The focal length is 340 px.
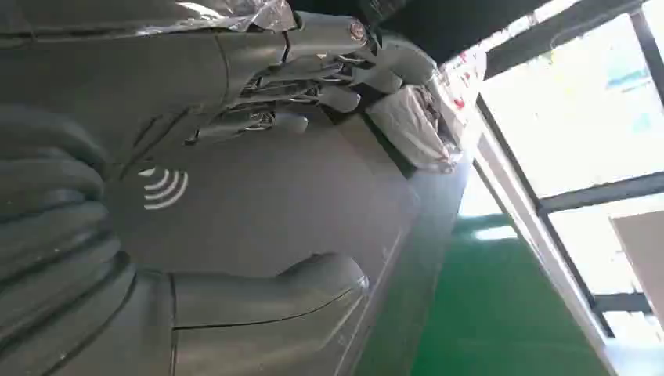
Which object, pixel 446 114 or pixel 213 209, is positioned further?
pixel 446 114

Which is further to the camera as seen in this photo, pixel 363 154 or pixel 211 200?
pixel 363 154

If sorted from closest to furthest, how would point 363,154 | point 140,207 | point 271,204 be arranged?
point 140,207
point 271,204
point 363,154

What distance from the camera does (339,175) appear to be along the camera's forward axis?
1.056 ft

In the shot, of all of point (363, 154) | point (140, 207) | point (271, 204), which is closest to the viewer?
point (140, 207)

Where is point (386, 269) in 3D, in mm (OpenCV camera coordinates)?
(47, 77, 323)

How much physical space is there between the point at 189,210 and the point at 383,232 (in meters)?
0.196

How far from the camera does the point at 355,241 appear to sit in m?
0.304

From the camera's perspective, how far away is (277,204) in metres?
0.256

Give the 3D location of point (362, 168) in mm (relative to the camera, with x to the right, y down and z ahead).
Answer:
(26, -22, 353)

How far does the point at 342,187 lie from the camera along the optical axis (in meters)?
0.318

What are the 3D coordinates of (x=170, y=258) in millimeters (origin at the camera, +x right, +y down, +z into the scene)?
(-94, 38, 187)

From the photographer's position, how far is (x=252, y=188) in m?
0.244

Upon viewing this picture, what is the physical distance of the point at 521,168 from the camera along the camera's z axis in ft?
7.026

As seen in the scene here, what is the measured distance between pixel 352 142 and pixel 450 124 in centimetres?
13.2

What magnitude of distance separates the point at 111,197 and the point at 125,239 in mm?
23

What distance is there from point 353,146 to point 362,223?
0.274 feet

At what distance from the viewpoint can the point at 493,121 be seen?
208.3 centimetres

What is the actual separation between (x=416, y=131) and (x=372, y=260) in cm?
16.2

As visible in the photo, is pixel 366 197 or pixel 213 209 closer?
pixel 213 209

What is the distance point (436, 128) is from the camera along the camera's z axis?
0.391 m

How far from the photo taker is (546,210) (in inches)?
83.79

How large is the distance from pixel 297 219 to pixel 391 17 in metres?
0.168
